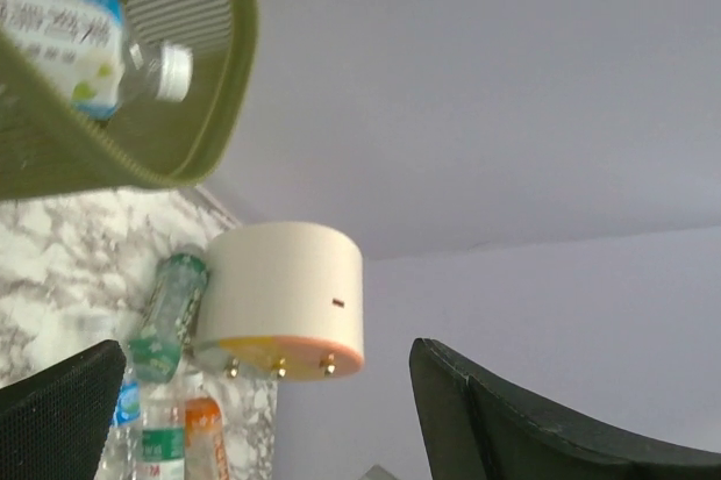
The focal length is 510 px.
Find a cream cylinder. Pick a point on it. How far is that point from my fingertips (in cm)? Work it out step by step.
Where the fingertips would meet: pixel (264, 348), depth: about 14.9 cm
Cream cylinder: pixel (279, 326), depth: about 63.0 cm
Forward = object depth - fingertip depth = 63.0 - 14.9 = 48.1 cm
Right of the fingertips: about -0.5 cm
Down from the fingertips: about 3.2 cm
Total distance = sqrt(forward^2 + right^2 + down^2) = sqrt(48.1^2 + (-0.5)^2 + 3.2^2) = 48.2 cm
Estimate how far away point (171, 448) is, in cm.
60.6
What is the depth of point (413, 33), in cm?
51.8
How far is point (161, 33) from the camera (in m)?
0.371
